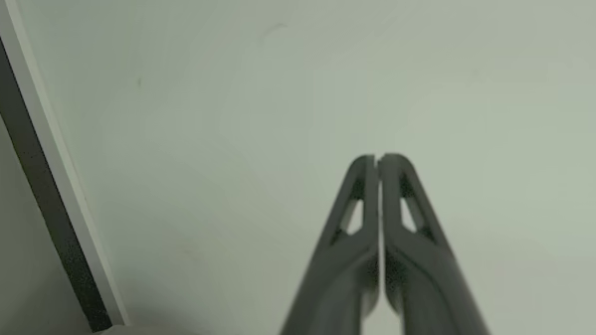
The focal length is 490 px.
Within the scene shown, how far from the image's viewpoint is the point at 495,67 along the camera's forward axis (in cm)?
54.9

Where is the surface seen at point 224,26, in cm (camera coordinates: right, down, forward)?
(-8.6, -16.7, 57.8)

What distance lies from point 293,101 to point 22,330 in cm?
52.7

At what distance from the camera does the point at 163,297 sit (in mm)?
875

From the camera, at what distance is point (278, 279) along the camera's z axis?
0.806 meters

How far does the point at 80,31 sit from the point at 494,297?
0.703 meters

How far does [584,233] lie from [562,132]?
0.179 metres

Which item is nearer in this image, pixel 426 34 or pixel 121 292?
pixel 426 34

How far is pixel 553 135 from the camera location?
0.585 meters

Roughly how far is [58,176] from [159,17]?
0.299 meters

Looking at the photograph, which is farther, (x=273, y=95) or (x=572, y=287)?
(x=572, y=287)

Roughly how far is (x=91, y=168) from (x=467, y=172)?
530mm

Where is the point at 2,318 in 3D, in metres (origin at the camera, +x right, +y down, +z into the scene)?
(-0.403, 0.207, 0.731)

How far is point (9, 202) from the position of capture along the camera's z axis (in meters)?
0.729

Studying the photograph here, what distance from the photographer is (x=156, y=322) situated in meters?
0.913

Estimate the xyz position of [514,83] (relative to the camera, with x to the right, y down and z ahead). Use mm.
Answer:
(263, -102, 555)

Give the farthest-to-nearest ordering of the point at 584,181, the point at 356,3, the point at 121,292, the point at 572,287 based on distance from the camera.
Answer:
the point at 121,292 → the point at 572,287 → the point at 584,181 → the point at 356,3

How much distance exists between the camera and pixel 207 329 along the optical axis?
0.903 metres

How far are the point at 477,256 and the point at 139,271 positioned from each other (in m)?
0.542

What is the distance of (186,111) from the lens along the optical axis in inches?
25.73

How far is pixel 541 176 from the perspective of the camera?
2.040 ft

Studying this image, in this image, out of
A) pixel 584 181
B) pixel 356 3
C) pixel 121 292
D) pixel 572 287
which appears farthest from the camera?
pixel 121 292

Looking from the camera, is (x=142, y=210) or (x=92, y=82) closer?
(x=92, y=82)
